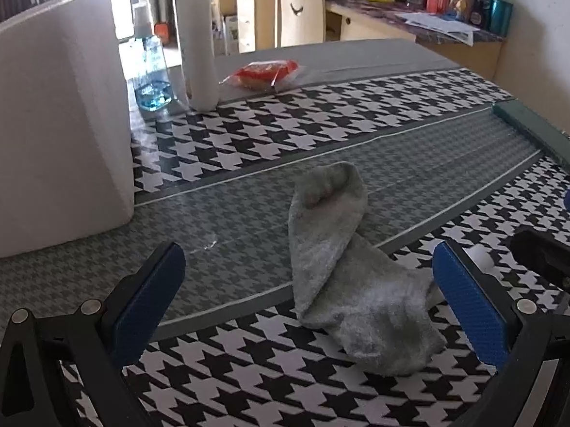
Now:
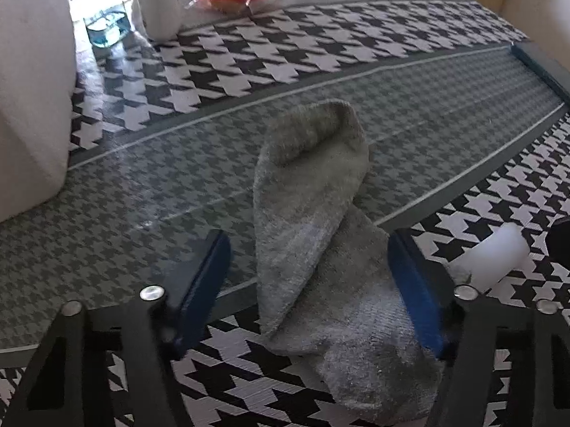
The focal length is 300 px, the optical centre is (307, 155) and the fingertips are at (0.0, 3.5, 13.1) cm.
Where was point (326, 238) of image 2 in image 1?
[339, 251]
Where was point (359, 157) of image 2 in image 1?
[361, 200]
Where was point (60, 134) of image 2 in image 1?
[130, 179]
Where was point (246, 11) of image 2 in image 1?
[271, 89]
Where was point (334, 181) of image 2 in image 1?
[344, 216]
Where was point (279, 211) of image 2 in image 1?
[307, 236]
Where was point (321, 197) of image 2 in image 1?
[336, 226]
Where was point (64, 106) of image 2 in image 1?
[129, 157]
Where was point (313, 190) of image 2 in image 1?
[330, 222]
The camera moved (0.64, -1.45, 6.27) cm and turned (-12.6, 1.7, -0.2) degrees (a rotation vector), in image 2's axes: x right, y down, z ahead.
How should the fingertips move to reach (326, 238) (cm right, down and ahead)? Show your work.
In image 1: (339, 251)
Lens distortion: small
Without the rotation = (339, 251) rotated by (12.6, -1.7, 0.2) degrees = (329, 182)
Disparity in y = 182 - 238 = -56 px
Pixels from centre = 182 - 155 = 27 px
Depth = (focal length × move down - pixels from centre × move ahead) / disparity = (300 × (-1.45) - 27 × 6.27) / (-56) = (-435 - 169.29) / (-56) = -604.29 / (-56) = 10.8 cm
Right of the camera = (x - centre x) × depth / focal length = (326 - 307) × 10.8 / 300 = 0.7 cm
Down from the camera = (y - centre y) × depth / focal length = (238 - 155) × 10.8 / 300 = 3.0 cm
Offset = (right, down, depth) - fingertips = (0.7, 3.0, 10.8) - (0.0, 3.5, 13.1) = (0.7, -0.5, -2.3) cm
If I closed now, would that point be between the fingertips? maybe
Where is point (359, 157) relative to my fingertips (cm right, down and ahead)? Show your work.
In image 1: (361, 200)
Lens distortion: small
Without the rotation = (361, 200) rotated by (12.6, -1.7, 0.2) degrees = (351, 134)
Disparity in y = 134 - 157 = -23 px
Pixels from centre = 134 - 155 = -21 px
Depth = (focal length × move down - pixels from centre × move ahead) / disparity = (300 × (-1.45) - (-21) × 6.27) / (-23) = (-435 - (-131.67)) / (-23) = -303.33 / (-23) = 13.2 cm
Right of the camera = (x - centre x) × depth / focal length = (359 - 307) × 13.2 / 300 = 2.3 cm
Down from the camera = (y - centre y) × depth / focal length = (157 - 155) × 13.2 / 300 = 0.1 cm
Offset = (right, down, depth) - fingertips = (2.3, 0.1, 13.2) - (0.0, 3.5, 13.1) = (2.3, -3.4, 0.1) cm
If I closed now, would that point be between the fingertips? no
